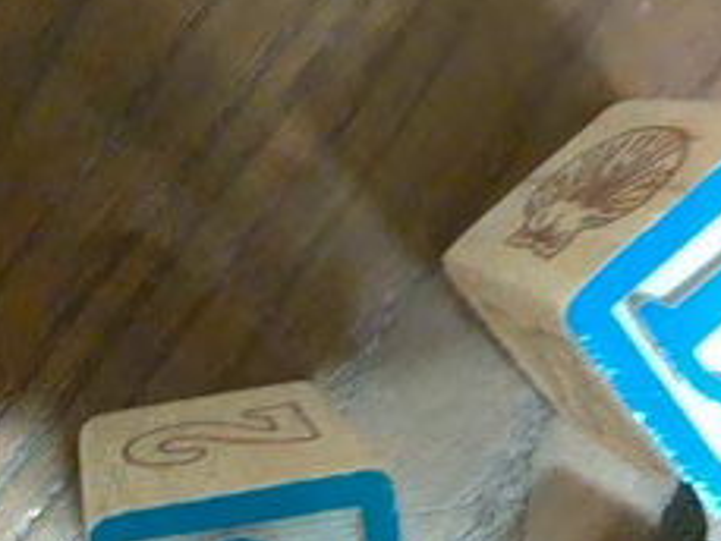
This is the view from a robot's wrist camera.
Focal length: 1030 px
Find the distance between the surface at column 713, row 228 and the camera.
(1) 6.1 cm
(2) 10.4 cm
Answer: (2) 10.4 cm
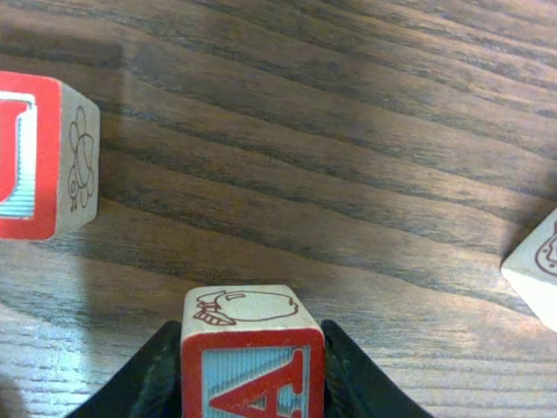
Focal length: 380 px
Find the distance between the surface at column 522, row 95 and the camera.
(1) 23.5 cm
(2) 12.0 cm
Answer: (2) 12.0 cm
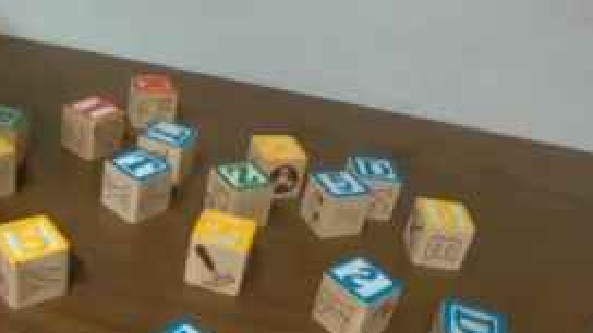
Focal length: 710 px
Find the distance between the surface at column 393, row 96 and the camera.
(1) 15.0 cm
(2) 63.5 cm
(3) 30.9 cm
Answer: (2) 63.5 cm
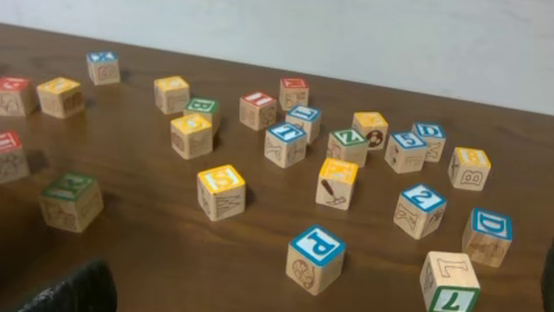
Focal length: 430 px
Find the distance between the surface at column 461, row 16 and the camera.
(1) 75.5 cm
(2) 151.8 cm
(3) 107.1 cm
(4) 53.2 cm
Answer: (4) 53.2 cm
